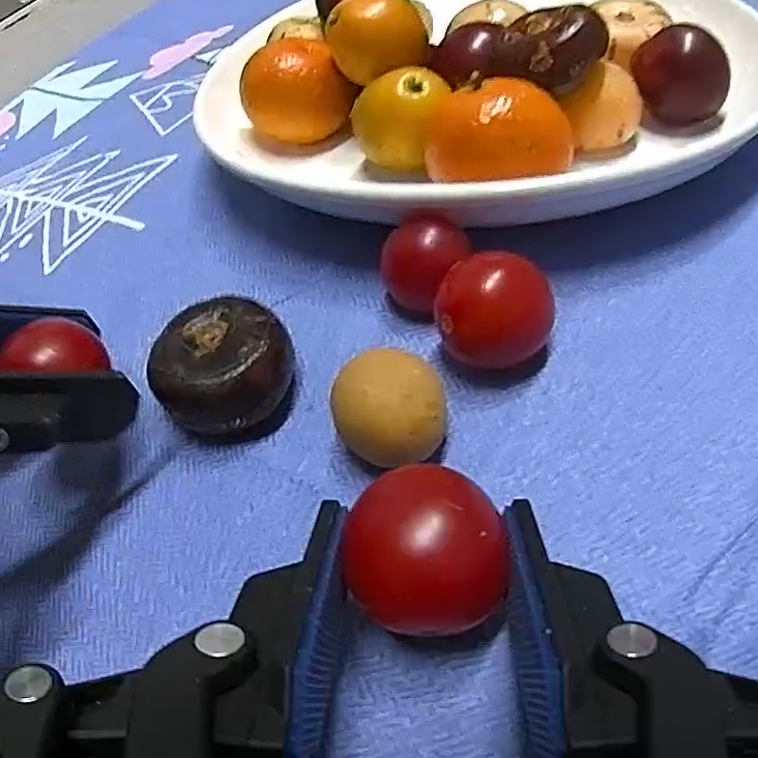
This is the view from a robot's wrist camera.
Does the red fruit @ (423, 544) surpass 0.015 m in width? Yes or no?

Yes.

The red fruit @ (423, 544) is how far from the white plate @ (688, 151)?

0.13 m.

